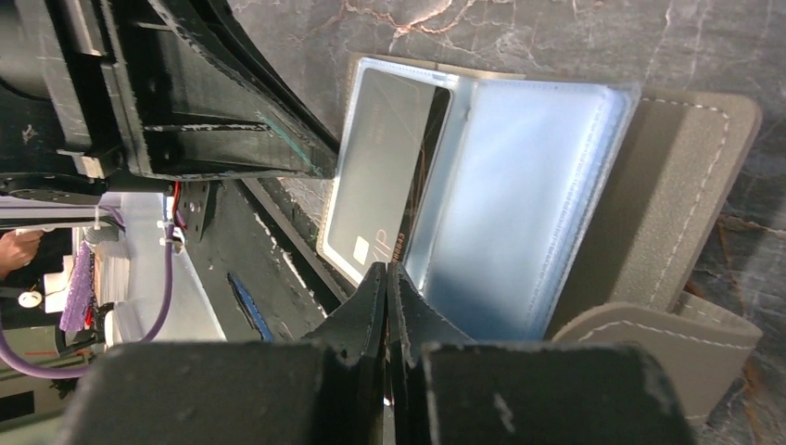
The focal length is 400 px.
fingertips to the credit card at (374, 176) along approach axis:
4.1 cm.
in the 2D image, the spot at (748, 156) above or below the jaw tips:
Above.
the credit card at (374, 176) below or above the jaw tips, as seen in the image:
Above.
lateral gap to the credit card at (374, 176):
Left by 0.6 cm.
